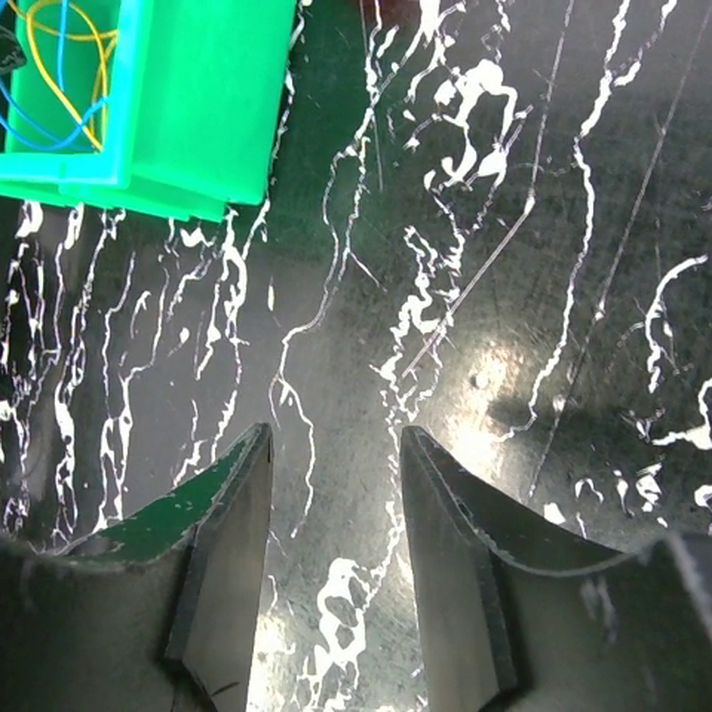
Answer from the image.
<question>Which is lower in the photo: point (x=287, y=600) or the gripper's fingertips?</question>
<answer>Point (x=287, y=600) is lower in the photo.</answer>
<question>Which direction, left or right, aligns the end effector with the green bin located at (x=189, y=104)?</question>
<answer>From what I can see, left.</answer>
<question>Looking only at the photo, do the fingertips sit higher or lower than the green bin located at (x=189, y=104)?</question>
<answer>The fingertips are lower in the photo.</answer>
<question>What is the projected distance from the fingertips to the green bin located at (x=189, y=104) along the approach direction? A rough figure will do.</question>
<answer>Around 12 centimeters to go.</answer>
